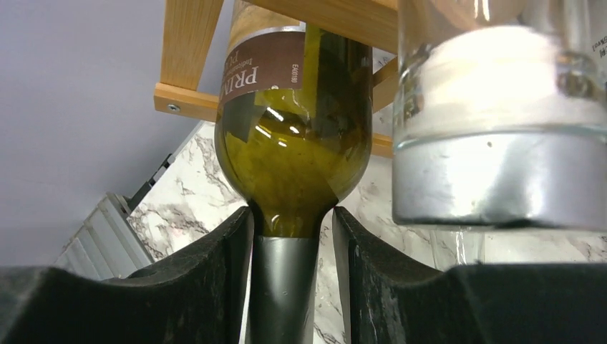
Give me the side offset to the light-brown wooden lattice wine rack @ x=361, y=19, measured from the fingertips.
2.4cm right
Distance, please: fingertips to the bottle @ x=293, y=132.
Roughly 5.1cm
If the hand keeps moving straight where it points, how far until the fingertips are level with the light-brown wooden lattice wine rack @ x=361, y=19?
Roughly 2.4cm
